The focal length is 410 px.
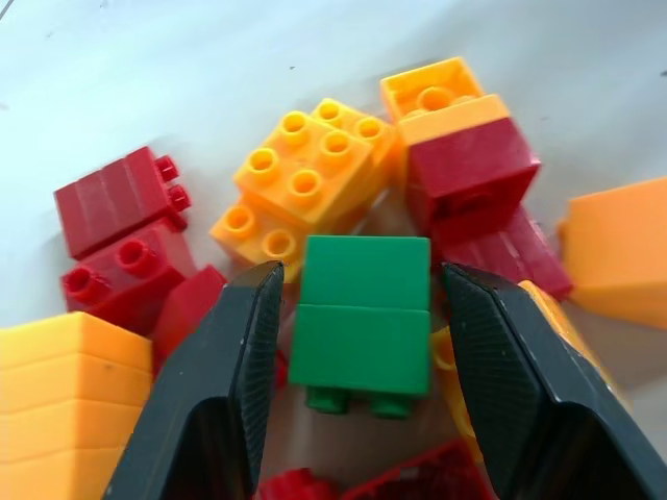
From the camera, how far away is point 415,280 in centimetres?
10.0

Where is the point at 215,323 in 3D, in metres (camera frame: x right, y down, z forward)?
(-0.021, 0.013, 0.073)

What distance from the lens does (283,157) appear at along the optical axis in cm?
12.3

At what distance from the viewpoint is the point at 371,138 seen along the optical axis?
123 millimetres

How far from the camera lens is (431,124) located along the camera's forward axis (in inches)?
4.52

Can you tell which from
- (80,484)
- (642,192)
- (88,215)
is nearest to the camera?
(80,484)

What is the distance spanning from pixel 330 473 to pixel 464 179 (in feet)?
0.273

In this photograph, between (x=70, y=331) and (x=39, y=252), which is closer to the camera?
(x=70, y=331)

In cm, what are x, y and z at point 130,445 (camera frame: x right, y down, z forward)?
(-2.9, 2.7, 5.7)

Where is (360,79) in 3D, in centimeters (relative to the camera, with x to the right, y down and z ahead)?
(1.1, -7.1, 16.8)

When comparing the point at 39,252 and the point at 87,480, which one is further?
the point at 39,252

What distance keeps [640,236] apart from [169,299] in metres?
0.125

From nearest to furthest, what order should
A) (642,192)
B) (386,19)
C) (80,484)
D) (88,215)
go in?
(80,484) → (642,192) → (88,215) → (386,19)

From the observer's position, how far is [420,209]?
0.391 ft

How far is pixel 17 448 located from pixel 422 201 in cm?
10.6

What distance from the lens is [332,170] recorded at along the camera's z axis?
4.61 inches

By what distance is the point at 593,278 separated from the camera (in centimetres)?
10.4

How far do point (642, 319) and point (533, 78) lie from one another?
0.315 feet

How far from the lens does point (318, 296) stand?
0.336ft

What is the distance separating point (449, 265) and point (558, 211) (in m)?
0.047

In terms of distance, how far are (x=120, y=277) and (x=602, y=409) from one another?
0.118 meters

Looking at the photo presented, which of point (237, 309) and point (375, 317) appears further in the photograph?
point (375, 317)

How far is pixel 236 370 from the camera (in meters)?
0.063
